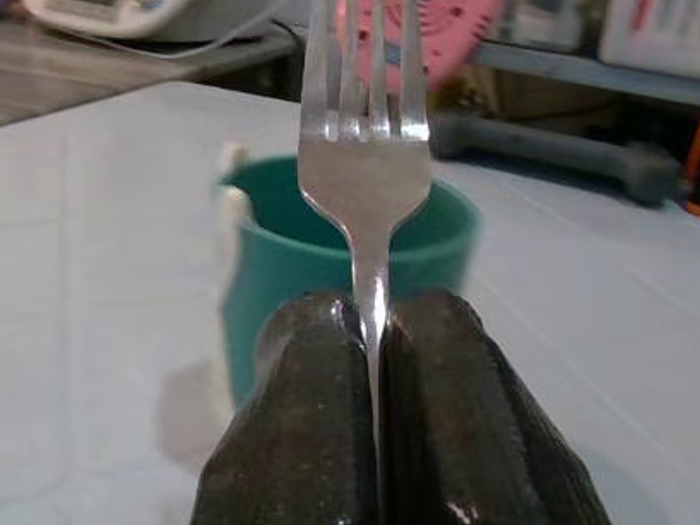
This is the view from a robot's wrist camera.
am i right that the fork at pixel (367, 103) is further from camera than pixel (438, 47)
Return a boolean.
False

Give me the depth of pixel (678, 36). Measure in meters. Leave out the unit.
0.57

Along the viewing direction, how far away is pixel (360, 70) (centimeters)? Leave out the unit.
14

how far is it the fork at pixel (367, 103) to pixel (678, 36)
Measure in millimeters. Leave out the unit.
530

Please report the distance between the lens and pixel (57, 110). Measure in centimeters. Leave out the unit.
60

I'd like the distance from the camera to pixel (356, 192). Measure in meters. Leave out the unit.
0.12

